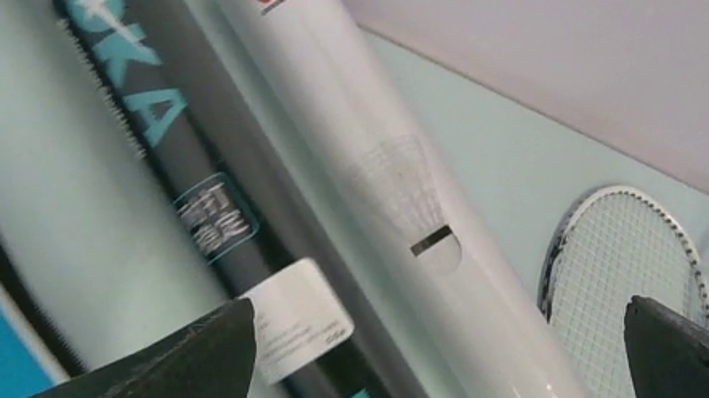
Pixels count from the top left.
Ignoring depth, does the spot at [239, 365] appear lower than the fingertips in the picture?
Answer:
Yes.
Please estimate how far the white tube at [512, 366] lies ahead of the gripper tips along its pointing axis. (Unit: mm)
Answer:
96 mm.
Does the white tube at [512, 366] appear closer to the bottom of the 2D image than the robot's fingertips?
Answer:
Yes.
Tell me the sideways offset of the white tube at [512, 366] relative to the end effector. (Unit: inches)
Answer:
Right 1.6 in.
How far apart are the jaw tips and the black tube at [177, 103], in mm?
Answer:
212 mm.
